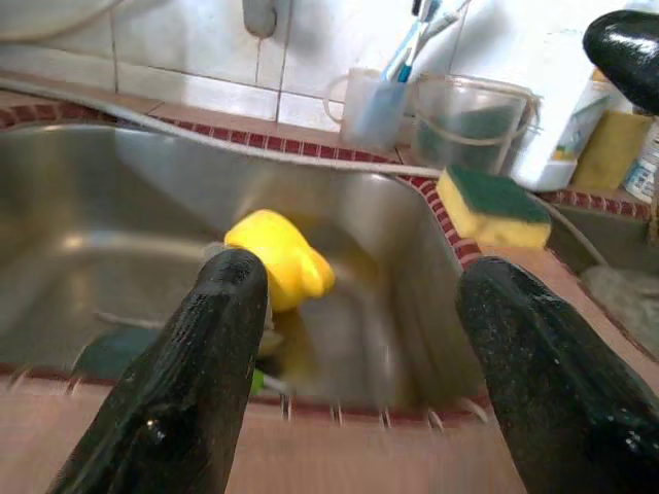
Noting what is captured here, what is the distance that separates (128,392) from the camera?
0.197 feet

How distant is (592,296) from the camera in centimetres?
28.5

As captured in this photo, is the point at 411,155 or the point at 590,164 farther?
the point at 590,164

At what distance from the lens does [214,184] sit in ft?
1.461

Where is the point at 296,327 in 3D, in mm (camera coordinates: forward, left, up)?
(422, 37, -83)

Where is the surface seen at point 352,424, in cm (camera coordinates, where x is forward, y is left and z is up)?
(15.7, -0.8, -6.8)

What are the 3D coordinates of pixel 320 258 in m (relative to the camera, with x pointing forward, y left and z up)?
(0.394, 0.011, -0.012)

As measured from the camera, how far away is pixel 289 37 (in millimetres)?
460

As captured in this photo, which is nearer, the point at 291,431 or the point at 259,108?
the point at 291,431

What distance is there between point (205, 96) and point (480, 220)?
1.142 feet

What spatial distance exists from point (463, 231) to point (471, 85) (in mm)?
158

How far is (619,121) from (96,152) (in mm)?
581

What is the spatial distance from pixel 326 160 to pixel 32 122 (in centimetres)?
27.4

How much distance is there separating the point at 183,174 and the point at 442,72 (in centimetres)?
31.3

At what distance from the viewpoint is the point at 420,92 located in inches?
16.35

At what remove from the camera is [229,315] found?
0.076m

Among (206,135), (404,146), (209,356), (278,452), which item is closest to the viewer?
(209,356)

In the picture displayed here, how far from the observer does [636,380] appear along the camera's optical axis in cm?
6.2

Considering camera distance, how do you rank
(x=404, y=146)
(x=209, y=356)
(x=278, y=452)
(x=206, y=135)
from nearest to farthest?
(x=209, y=356), (x=278, y=452), (x=206, y=135), (x=404, y=146)

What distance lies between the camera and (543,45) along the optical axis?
424mm

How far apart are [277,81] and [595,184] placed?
0.411 metres

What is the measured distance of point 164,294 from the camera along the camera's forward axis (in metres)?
0.440
